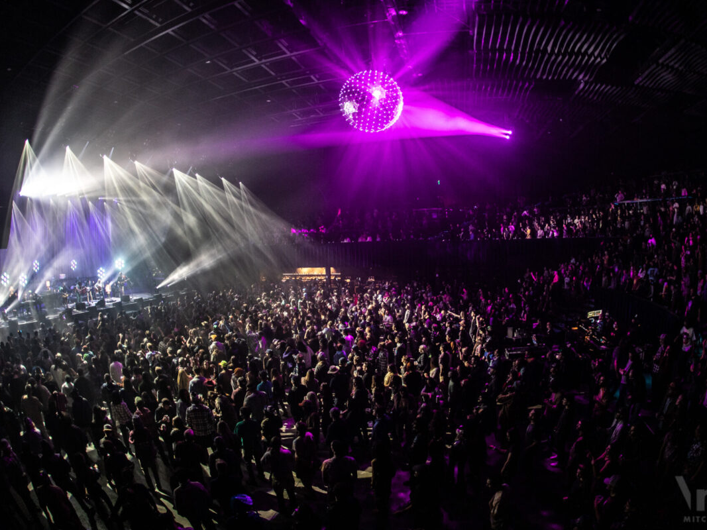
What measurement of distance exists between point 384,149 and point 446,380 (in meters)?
16.7

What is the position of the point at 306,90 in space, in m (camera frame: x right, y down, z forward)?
(-1.78, -6.64, 14.65)

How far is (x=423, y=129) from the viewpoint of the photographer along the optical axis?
18456 millimetres

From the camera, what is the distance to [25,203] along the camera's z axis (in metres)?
18.2

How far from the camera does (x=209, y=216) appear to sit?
24.7m

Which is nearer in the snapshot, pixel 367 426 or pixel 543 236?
pixel 367 426

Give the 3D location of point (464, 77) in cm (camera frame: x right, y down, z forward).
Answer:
(336, -567, 1145)

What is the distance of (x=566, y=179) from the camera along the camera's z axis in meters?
18.4

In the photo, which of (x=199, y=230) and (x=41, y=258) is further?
(x=199, y=230)

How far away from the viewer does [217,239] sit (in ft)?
77.9

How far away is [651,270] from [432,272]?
841 centimetres

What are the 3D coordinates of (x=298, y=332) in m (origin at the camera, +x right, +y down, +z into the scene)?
(-1.59, 1.97, 11.20)

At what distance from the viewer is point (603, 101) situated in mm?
12946

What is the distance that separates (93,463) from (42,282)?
61.0 feet

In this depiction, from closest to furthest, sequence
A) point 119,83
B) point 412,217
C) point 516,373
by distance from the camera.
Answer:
1. point 516,373
2. point 119,83
3. point 412,217

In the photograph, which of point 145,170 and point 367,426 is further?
point 145,170

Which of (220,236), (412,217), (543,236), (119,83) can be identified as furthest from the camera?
(220,236)

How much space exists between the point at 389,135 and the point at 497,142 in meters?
5.55

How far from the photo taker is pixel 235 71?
40.3ft

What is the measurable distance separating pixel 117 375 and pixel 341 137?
1633 centimetres

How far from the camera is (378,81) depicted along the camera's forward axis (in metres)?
7.49

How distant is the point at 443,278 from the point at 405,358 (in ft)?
32.5

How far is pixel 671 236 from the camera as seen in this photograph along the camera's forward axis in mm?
10488
